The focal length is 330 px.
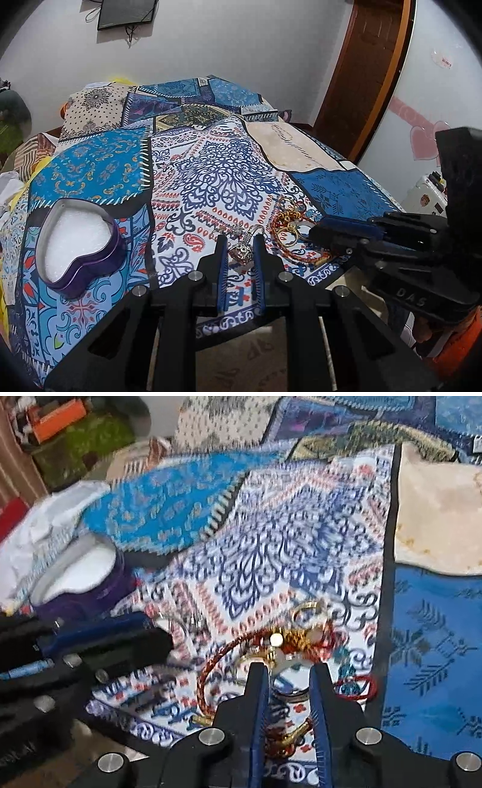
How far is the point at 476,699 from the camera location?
10.3cm

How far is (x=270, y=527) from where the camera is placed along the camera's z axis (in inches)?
8.12

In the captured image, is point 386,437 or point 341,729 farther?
point 386,437

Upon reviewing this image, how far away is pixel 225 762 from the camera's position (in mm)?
71

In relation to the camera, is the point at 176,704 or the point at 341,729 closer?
the point at 341,729

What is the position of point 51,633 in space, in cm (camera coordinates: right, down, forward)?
(-9.8, 2.0, 14.7)

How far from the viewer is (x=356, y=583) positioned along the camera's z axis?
0.546 ft

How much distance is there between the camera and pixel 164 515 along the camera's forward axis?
353 millimetres

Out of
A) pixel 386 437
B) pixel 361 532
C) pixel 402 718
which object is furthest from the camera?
pixel 386 437

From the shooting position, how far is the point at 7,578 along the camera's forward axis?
70.5 cm

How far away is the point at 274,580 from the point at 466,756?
0.440 ft

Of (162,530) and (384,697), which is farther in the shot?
(162,530)

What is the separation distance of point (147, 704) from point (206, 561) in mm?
97

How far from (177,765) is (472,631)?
0.459 feet

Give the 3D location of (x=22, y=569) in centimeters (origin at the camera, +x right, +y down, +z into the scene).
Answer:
(-56.2, -5.6, 69.8)

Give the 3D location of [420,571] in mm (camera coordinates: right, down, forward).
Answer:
(100, -12, 163)

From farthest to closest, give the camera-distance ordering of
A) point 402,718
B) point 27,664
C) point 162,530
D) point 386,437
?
point 386,437, point 162,530, point 27,664, point 402,718

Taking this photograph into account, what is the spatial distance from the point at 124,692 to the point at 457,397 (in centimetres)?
77.4

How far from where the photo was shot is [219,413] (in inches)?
23.92

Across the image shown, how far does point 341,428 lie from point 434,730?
47.3 cm

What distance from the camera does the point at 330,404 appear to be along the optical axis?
0.601m

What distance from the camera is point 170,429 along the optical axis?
1655 mm

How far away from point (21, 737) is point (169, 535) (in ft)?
0.902
